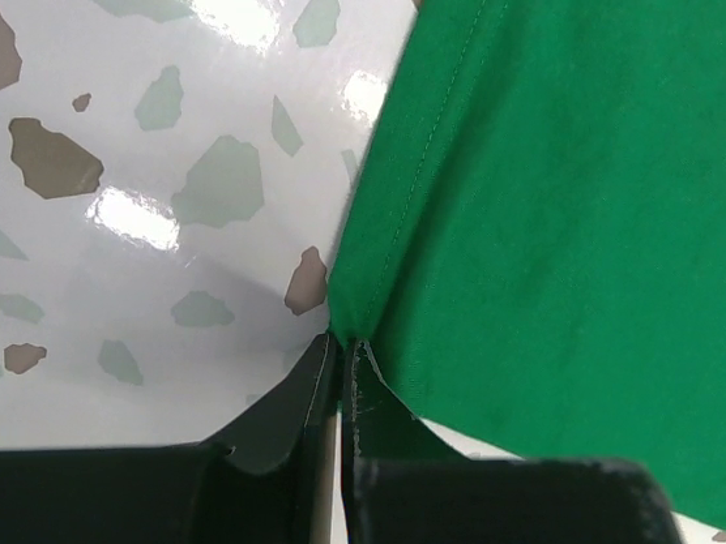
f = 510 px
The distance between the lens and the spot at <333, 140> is 13.9 cm.
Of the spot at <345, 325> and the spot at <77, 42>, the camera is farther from the spot at <345, 325>.
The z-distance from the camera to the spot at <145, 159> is 13.0 cm.
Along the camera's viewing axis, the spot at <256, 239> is 14.3 cm out.
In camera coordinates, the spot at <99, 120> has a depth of 12.5 cm.
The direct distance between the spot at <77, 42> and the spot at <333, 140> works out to 6.5 cm.
